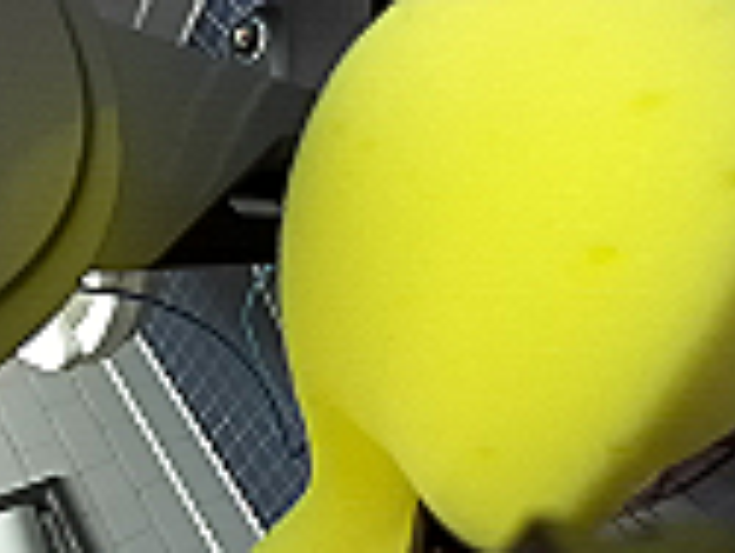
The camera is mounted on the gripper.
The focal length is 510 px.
Prompt: Could you work out the distance between pixel column 308, row 61 and pixel column 202, row 391?
A) 1.493 meters B) 0.730 meters
Response: B

Prompt: Check: pixel column 202, row 391 nearer than 1.5 meters to camera?
A) Yes B) No
Response: A

Prompt: If I'm looking through this camera, how far away is pixel column 308, row 61?
A) 0.573 meters B) 1.084 meters
Response: A

Prompt: pixel column 114, row 373 or pixel column 308, row 73 nearer to camera
A) pixel column 308, row 73 B) pixel column 114, row 373
Response: A

Prompt: Range to pixel column 132, row 402?
A) 0.689 meters B) 1.170 meters
Response: B

Prompt: Where along the depth axis is pixel column 108, row 402, counting from the camera?
A) 1.189 meters B) 2.431 meters C) 10.171 meters D) 4.973 meters
Response: A

Prompt: In this picture, how far from the camera is pixel column 44, row 491?
A) 1.533 meters B) 0.701 meters C) 1.036 meters
Response: C

